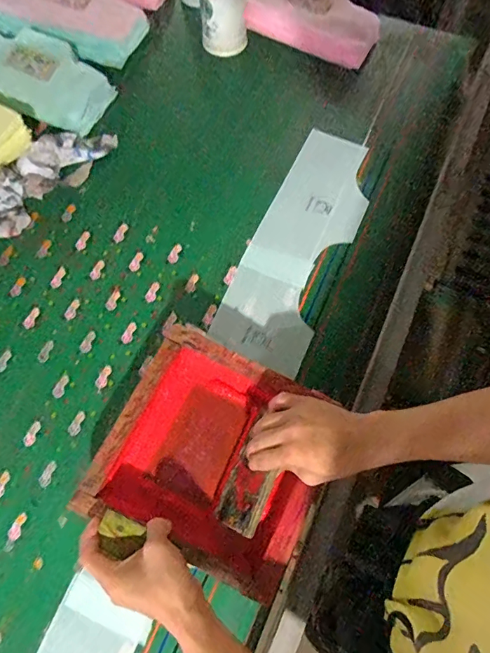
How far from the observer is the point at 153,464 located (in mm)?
532

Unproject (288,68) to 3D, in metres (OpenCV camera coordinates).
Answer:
(0.088, -0.512, 0.902)

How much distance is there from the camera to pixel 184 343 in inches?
21.69

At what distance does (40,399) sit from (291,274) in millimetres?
423

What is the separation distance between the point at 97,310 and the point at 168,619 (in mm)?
449

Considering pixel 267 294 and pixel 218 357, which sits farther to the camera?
pixel 267 294

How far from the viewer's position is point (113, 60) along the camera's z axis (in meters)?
0.855

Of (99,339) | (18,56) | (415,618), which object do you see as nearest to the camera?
(415,618)

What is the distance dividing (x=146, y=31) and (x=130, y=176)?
0.318m

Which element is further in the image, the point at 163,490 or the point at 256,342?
the point at 256,342

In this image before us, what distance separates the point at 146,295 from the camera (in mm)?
694

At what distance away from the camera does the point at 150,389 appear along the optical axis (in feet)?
1.706

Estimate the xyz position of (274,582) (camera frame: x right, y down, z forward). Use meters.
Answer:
(0.034, 0.303, 0.479)

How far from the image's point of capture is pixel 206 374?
57.8 centimetres

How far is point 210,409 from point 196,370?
5.5 cm

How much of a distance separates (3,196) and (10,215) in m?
0.031

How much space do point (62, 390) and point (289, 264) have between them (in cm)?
39.7

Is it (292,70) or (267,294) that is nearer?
(267,294)

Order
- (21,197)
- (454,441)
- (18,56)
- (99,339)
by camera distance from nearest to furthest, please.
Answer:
(454,441)
(99,339)
(21,197)
(18,56)

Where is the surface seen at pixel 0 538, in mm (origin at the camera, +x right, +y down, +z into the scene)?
(-324, 283, 558)

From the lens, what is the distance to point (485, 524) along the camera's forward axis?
0.342 m

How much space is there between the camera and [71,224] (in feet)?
2.431

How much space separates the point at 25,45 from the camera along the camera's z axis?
83.6 centimetres
